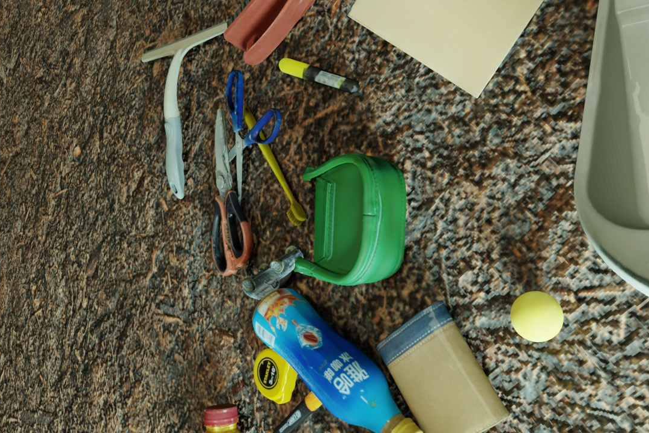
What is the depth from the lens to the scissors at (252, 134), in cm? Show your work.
Opposite edges: (233, 70), (240, 200)
Physical size across the view ~ 16.4 cm
Size in the image = sqrt((240 - 233)**2 + (200 - 70)**2) = 130 px
Focal length ~ 550 px
Depth = focal length * physical size / size in the image = 550 * 16.4 / 130 = 69.4 cm
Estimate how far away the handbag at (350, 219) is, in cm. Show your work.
Opposite edges: (350, 154), (350, 285)
Physical size across the view ~ 13.3 cm
Size in the image = 285 - 154 = 131 px
Depth = focal length * physical size / size in the image = 550 * 13.3 / 131 = 55.8 cm
